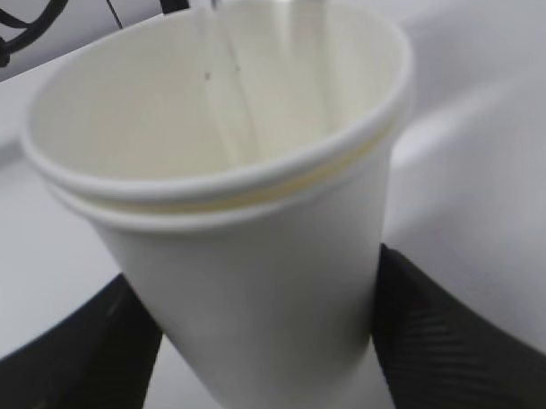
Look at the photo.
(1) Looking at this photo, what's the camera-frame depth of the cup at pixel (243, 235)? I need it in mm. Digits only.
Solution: 70
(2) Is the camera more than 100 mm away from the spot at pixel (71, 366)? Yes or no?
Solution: No.
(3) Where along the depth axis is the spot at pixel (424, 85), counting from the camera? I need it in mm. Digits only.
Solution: 295
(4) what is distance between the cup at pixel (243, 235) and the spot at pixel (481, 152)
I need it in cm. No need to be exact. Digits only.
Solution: 20
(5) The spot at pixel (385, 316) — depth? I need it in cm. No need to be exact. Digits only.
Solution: 11
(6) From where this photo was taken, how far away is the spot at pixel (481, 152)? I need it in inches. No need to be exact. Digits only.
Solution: 9
